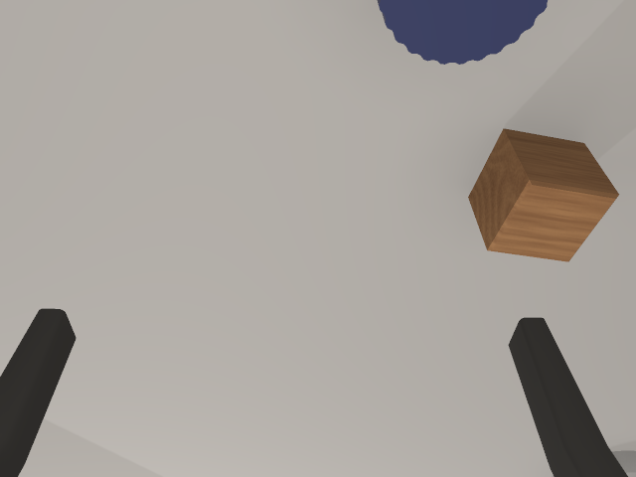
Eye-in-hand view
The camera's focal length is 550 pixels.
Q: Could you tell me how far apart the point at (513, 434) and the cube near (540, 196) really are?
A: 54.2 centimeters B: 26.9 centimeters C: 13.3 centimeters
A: B
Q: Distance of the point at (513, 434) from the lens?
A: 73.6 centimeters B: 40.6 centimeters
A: B
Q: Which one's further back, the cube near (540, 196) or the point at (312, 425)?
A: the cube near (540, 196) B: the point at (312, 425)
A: B
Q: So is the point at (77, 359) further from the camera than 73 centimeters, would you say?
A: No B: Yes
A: A
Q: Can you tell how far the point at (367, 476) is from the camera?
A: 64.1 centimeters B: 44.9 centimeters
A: B
